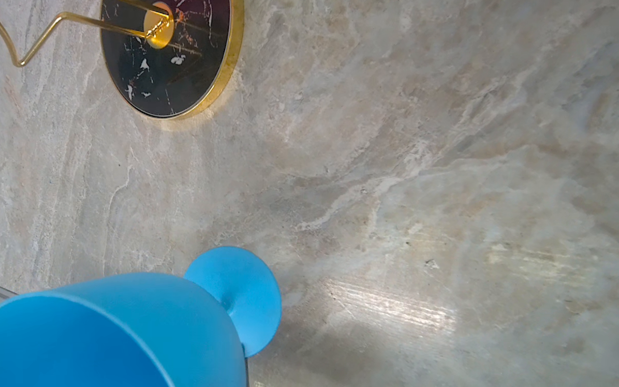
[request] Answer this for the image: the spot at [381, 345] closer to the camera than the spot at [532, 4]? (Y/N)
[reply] N
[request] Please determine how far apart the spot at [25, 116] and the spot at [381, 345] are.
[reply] 51.2 cm
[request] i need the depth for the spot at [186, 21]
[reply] 30.8 cm
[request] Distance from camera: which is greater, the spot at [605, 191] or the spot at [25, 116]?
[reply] the spot at [25, 116]
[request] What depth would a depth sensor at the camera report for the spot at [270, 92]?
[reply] 32.0 cm
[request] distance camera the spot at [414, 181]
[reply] 30.4 cm
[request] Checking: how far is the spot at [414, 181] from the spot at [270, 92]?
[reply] 13.6 cm
